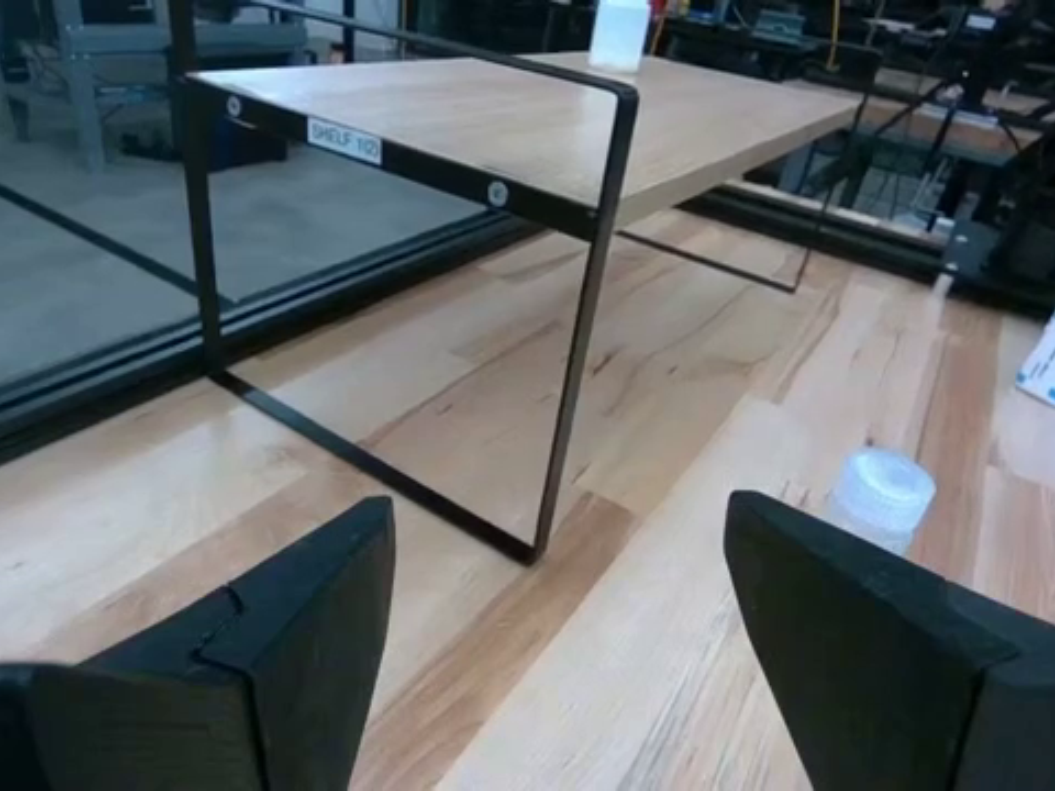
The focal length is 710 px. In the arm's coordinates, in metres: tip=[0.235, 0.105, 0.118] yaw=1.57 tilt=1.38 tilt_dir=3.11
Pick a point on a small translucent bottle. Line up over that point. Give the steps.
Small translucent bottle: pixel (880, 497)
Going straight down, the gripper lands: below the picture
Gap right in the picture ≈ 0.145 m
Gap up in the picture ≈ 0.123 m
Picture right, in the arm's axes = (cos(yaw), sin(yaw)) = (cos(1.57), sin(1.57)) = (0.001, 1.000)
Picture up, in the arm's axes = (-sin(yaw), cos(yaw)) = (-1.000, 0.001)
Move = gap right · picture right + gap up · picture up = 0.145 · (0.001, 1.000) + 0.123 · (-1.000, 0.001) = (-0.123, 0.145) m
Goal = tip + move = (0.235, 0.105) + (-0.123, 0.145) = (0.112, 0.250) m
Distance to move = √((-0.123)² + 0.145²) = 0.190 m
Already lined up (within 0.02 m)? 0.190 ≥ 0.02, so no
